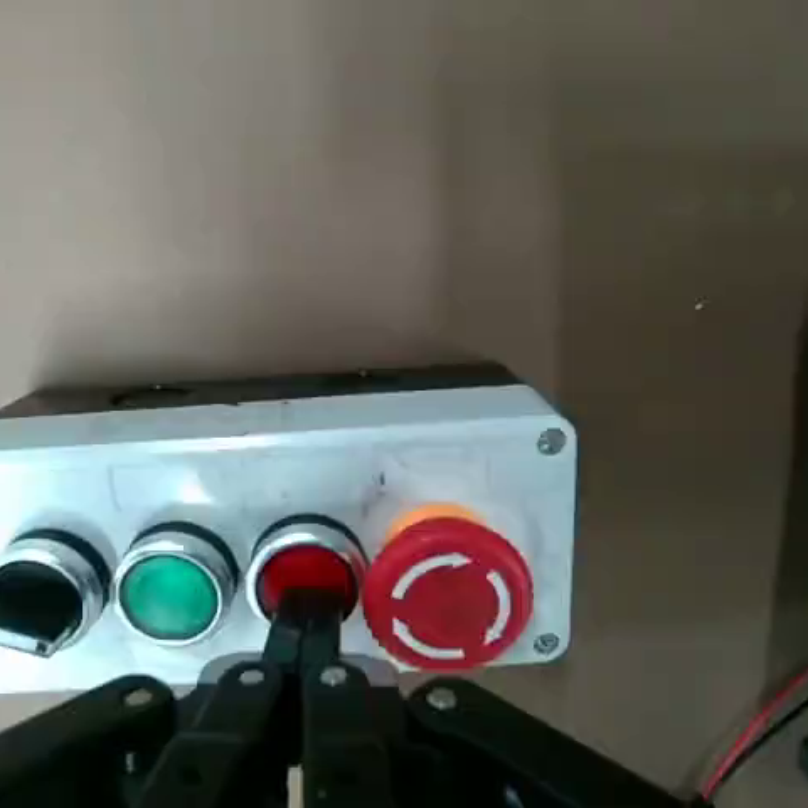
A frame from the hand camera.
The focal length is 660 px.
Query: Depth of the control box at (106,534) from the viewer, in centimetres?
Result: 16.5 cm
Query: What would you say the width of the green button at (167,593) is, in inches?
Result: 0.9 in
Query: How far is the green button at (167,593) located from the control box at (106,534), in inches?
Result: 0.9 in
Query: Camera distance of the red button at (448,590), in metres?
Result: 0.146 m
